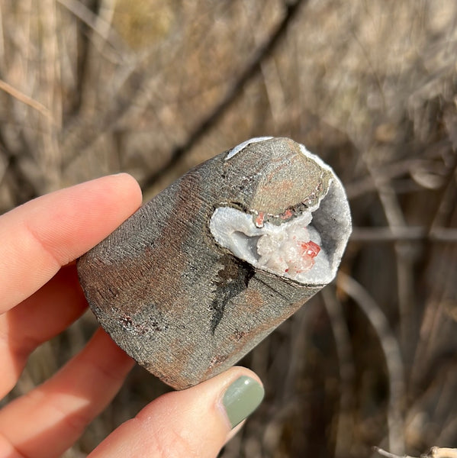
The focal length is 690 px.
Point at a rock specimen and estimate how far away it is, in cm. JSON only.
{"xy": [220, 259], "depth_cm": 15.7}
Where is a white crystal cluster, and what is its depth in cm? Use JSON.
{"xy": [272, 243], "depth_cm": 15.5}
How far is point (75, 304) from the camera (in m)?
0.217
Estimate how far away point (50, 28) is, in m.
0.233
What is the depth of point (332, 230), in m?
0.163
